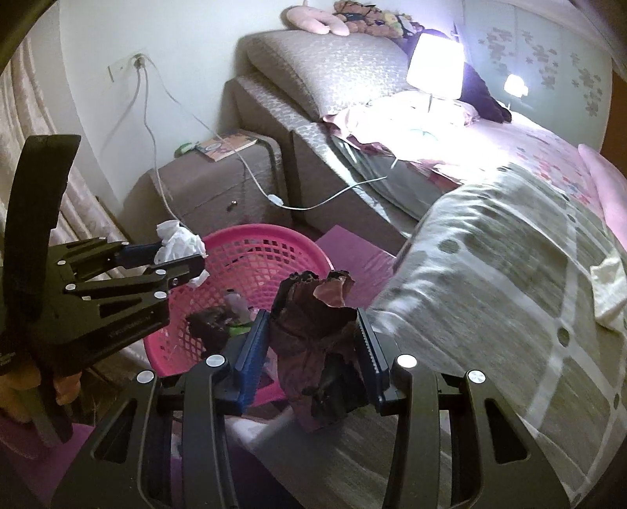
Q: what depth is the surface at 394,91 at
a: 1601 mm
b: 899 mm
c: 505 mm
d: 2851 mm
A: b: 899 mm
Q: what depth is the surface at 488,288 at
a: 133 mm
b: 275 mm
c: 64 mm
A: a: 133 mm
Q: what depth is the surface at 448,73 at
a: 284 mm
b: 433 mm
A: b: 433 mm
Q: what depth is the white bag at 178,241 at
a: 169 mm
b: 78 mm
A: a: 169 mm
